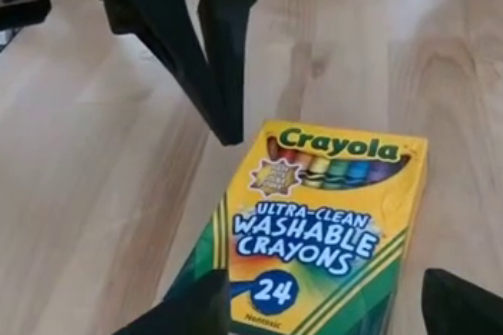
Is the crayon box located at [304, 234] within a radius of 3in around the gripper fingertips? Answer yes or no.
Yes

